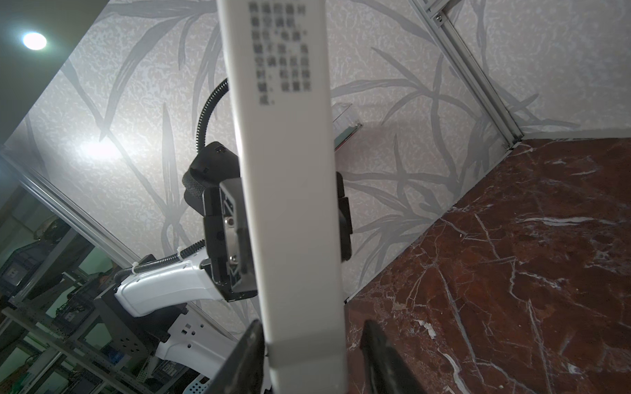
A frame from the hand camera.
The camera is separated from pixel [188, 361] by 37 centimetres.
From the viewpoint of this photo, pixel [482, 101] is 64 centimetres away.
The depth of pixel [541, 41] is 46 centimetres.
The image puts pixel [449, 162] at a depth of 69 centimetres.
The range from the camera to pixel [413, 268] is 57 centimetres.
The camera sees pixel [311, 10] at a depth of 6 centimetres.
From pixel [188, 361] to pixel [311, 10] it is 47 centimetres.
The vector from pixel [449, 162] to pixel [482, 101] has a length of 17 centimetres.
